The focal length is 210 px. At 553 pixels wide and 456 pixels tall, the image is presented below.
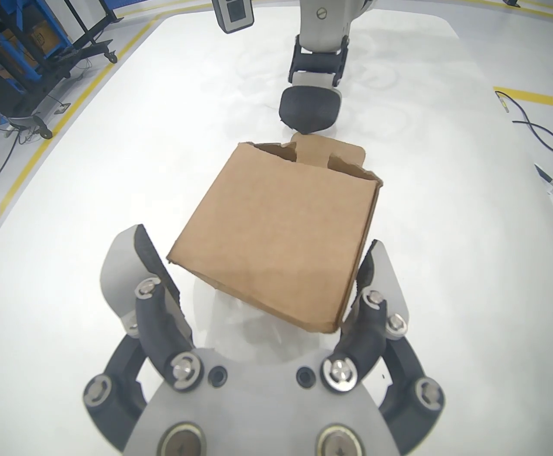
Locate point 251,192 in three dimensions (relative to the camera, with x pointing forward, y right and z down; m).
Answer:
(0.104, -0.006, -0.020)

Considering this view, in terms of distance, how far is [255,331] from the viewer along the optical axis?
0.151 m

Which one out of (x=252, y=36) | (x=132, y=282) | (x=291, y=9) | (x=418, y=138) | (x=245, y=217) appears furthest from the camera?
(x=291, y=9)

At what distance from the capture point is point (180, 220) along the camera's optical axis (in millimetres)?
198

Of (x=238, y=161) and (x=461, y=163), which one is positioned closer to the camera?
(x=238, y=161)

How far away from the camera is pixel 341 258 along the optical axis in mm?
86

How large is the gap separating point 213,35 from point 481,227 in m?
0.502

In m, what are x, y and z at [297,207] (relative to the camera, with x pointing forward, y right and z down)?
(0.098, 0.016, -0.012)

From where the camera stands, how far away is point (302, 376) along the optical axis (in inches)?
2.41

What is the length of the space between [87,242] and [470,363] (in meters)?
0.333

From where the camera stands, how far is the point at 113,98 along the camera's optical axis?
30.6cm

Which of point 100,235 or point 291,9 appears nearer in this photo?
point 100,235

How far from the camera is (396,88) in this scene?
0.840 ft

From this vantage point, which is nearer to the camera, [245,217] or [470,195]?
[245,217]

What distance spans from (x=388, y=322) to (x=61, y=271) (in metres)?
0.265

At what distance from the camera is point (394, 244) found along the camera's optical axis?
6.67 inches

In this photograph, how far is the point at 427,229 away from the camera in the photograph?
0.172 meters

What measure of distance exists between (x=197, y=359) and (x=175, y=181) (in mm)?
200

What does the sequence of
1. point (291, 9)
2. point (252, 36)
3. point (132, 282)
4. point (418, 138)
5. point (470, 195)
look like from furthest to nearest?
point (291, 9)
point (252, 36)
point (418, 138)
point (470, 195)
point (132, 282)

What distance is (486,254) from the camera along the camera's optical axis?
158mm

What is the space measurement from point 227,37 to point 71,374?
516 millimetres

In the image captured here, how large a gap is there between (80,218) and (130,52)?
254.5cm

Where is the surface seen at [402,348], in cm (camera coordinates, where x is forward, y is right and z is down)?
(7.4, 5.2, 4.3)
